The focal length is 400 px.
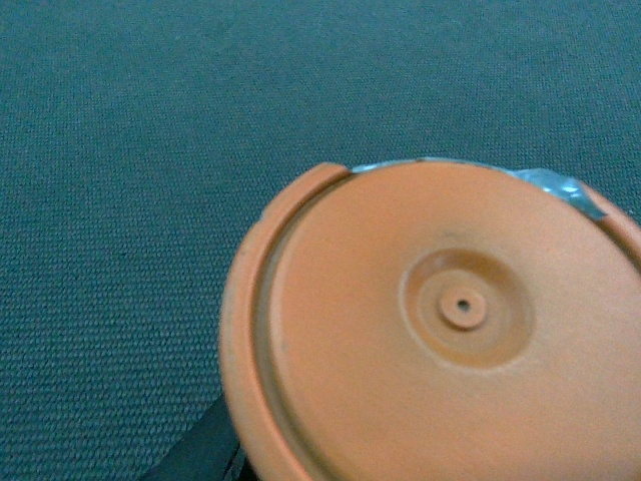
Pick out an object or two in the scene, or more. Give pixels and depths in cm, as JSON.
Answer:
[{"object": "orange cap", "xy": [442, 330], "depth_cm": 6.2}]

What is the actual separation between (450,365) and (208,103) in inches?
7.04

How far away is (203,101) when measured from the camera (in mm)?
197

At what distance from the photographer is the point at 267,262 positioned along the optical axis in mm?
65

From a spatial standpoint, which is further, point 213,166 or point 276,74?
point 276,74

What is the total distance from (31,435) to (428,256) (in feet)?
0.391

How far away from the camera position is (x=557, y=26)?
0.239m

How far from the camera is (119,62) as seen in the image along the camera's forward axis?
0.221 m

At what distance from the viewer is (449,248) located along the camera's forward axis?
0.066 m

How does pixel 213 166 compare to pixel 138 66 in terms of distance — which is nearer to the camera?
pixel 213 166

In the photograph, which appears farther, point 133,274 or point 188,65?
point 188,65

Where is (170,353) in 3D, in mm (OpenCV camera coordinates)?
(-48, 32, 123)

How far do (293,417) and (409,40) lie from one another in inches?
9.13

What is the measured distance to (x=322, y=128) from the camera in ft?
0.599

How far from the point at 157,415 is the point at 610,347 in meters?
0.110

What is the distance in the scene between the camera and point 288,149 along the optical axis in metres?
0.174

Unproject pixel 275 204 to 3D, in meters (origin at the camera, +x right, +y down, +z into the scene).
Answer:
(-0.009, -0.008, 0.071)

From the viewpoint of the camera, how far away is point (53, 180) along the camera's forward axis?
0.546 feet
